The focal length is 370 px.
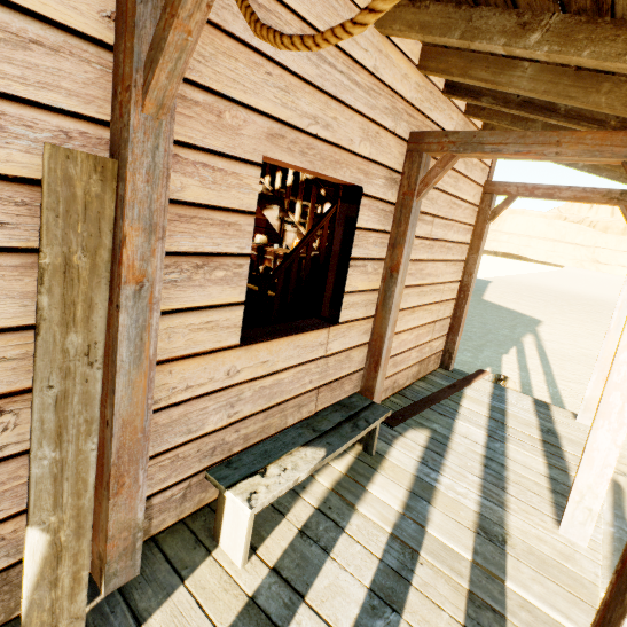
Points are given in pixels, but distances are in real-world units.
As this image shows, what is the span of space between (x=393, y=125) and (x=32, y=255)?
8.69ft

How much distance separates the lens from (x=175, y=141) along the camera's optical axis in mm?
1617

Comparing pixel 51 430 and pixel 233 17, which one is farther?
pixel 233 17

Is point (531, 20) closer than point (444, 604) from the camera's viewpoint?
Yes

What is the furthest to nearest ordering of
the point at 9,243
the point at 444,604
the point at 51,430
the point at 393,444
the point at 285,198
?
the point at 285,198 > the point at 393,444 > the point at 444,604 > the point at 51,430 > the point at 9,243

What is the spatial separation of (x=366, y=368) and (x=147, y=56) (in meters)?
3.07

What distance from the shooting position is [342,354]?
10.9ft

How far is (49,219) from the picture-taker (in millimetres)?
1299

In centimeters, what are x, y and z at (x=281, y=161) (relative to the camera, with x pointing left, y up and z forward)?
(19, 91, 212)

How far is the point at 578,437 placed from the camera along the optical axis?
4256 mm

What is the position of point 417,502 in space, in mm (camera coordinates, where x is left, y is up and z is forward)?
(-783, -1410, 2843)

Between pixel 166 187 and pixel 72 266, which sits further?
pixel 166 187

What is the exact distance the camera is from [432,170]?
3070 millimetres

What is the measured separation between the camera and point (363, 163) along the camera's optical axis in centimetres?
274

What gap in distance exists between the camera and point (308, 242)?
192 inches

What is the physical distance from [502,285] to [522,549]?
22.9m

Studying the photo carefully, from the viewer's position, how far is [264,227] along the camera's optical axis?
7.81 metres

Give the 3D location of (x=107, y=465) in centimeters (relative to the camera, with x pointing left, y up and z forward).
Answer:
(94, -69, 171)

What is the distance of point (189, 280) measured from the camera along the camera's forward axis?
1891mm

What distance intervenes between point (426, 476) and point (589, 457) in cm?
117

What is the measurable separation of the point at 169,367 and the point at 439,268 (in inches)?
143

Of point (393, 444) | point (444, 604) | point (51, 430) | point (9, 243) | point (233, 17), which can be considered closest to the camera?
point (9, 243)

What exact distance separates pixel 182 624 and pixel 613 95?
376cm
